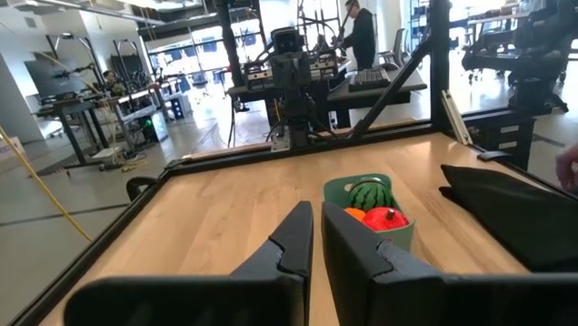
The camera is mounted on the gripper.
How far does the spot at pixel [194, 120] sit from the spot at pixel [398, 117] (feet)? Digits only. -> 14.8
Which is the closer of the two, the spot at pixel [180, 70] or the spot at pixel [36, 229]? -> spot at pixel [36, 229]
Straight-line distance, the spot at pixel [36, 229] to the spot at pixel [180, 70] (feet)? Digits only. -> 9.4
Estimate the distance from the camera to the spot at pixel [398, 117]. (Unit: feet) Digits only. -> 3.0
Can you tell me whether the spot at pixel [52, 312] or the spot at pixel [134, 98] is closer to the camera? -> spot at pixel [52, 312]
